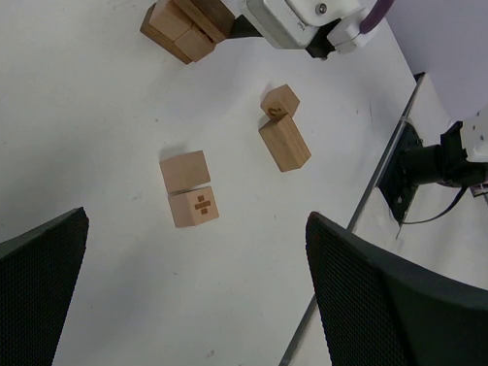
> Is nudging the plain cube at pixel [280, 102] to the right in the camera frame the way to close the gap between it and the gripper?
No
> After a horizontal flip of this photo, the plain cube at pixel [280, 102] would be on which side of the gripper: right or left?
Left
